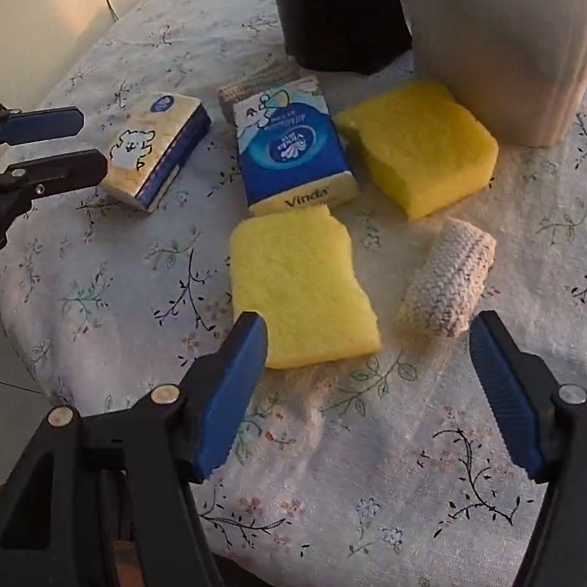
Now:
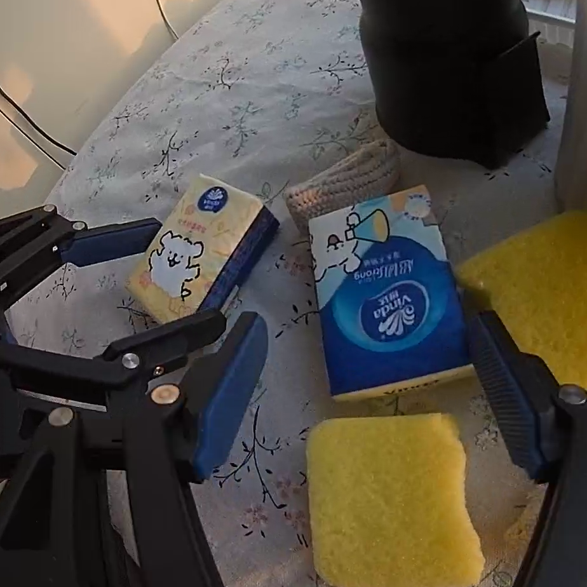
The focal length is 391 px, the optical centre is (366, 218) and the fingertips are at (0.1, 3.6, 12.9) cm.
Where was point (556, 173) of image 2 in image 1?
[414, 70]
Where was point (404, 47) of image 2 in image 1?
out of view
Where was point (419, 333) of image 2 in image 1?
[309, 153]
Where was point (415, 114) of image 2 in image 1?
[311, 36]
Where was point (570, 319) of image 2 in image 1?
[417, 137]
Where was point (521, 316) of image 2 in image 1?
[380, 137]
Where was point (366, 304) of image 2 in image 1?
[272, 142]
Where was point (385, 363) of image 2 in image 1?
[286, 176]
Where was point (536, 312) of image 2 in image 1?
[391, 134]
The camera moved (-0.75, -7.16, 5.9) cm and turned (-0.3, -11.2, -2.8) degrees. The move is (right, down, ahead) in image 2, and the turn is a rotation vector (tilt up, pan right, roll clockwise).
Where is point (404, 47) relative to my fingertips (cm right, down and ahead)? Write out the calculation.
Same point in image 1: out of view, so can't triangulate
Depth ~ 15.0 cm
Right of the camera ~ 1.6 cm
Down from the camera ~ -7.1 cm
From the fingertips = (right, down, depth) - fingertips = (1.6, -7.1, 15.0) - (0.1, 3.6, 12.9) = (1.5, -10.7, 2.1) cm
Between the fingers? no
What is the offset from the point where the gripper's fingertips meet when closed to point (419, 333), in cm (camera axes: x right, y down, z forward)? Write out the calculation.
Same point in image 1: (309, 153)
Lens distortion: small
Corrected for the turn = (309, 153) rotated by (0.3, 11.2, 2.8) degrees = (389, 151)
Shift in y = 151 - 333 = -182 px
Pixels from centre = 151 - 218 = -67 px
Depth = (focal length * move down - pixels from centre * move ahead) / shift = (391 * (-7.16) - (-67) * 5.9) / (-182) = (-2799.56 - (-395.3)) / (-182) = -2404.26 / (-182) = 13.2 cm
Right of the camera ~ 1.9 cm
Down from the camera ~ 4.0 cm
From the fingertips = (right, down, depth) - fingertips = (1.9, 4.0, 13.2) - (0.1, 3.6, 12.9) = (1.8, 0.4, 0.3) cm
Between the fingers? yes
